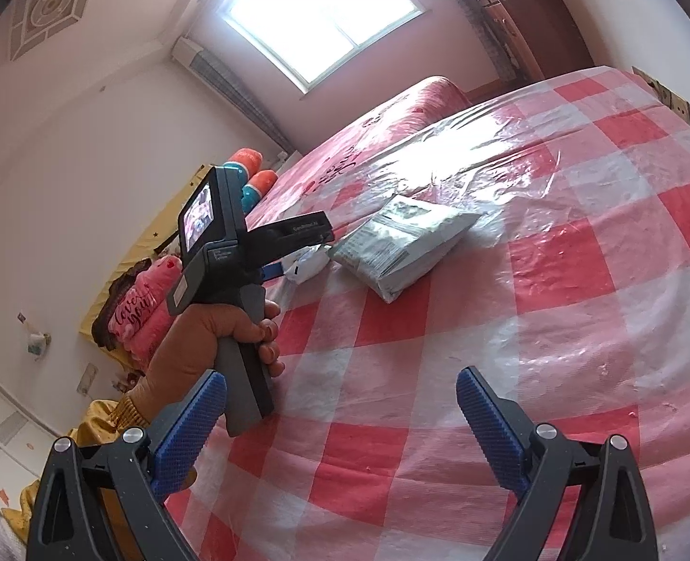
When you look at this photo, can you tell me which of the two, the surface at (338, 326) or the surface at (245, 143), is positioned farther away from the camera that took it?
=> the surface at (245, 143)
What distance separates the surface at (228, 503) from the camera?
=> ~17.6 centimetres
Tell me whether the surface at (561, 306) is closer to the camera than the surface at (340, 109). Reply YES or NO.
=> YES
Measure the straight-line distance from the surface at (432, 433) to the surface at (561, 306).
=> ~8.9 centimetres
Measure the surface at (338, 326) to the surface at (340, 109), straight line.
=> ~280.2 centimetres
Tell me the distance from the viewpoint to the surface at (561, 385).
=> ~9.4 centimetres
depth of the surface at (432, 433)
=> ~12.4 centimetres
